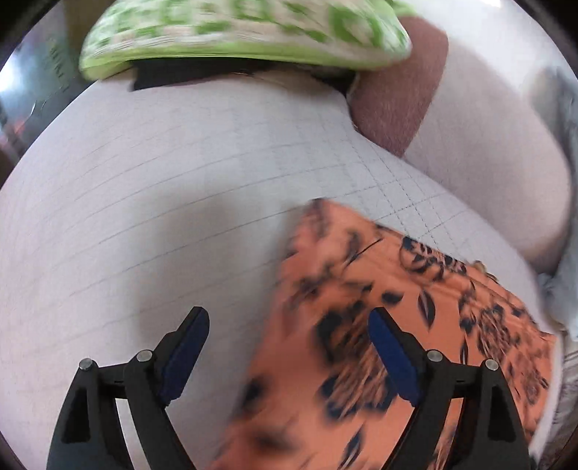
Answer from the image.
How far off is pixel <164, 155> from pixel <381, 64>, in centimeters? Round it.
25 centimeters

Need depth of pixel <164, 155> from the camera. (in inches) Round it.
7 inches

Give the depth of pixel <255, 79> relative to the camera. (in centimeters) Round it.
24 centimeters

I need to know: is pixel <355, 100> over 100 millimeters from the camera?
yes

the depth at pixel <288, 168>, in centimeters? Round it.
20 centimeters

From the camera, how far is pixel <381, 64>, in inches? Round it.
7 inches

